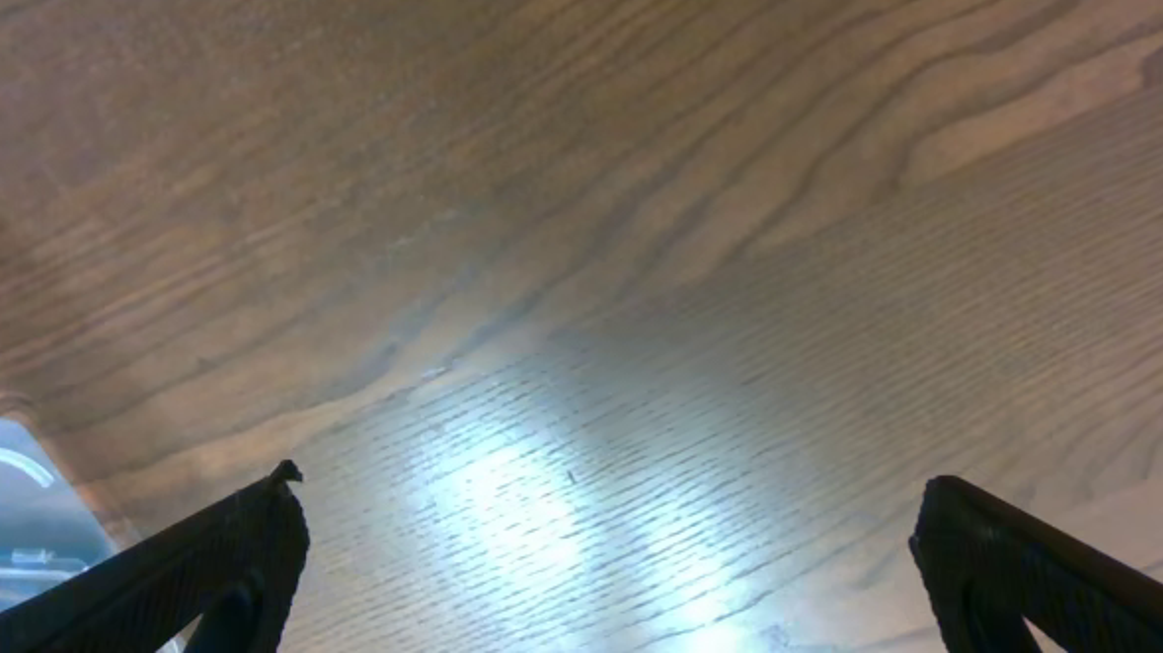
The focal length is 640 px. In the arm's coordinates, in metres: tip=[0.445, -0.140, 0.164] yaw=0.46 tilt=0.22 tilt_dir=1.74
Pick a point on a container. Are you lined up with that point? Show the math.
Container: at (14, 515)
Where the gripper would land: (579, 288)
Error right in the image: about -0.247 m
Error up in the image: about -0.103 m
Image right, in the arm's axes = (cos(yaw), sin(yaw)) = (cos(0.46), sin(0.46)) = (0.896, 0.444)
Image up, in the arm's axes = (-sin(yaw), cos(yaw)) = (-0.444, 0.896)
Move = error right * image right + error up * image up = -0.247 * (0.896, 0.444) + (-0.103) * (-0.444, 0.896) = (-0.176, -0.202) m
Goal = tip + move = (0.445, -0.140) + (-0.176, -0.202) = (0.269, -0.342) m
Length of the move = sqrt((-0.176)^2 + (-0.202)^2) = 0.268 m
Lined up (within 0.02 m)? 0.268 >= 0.02, so no
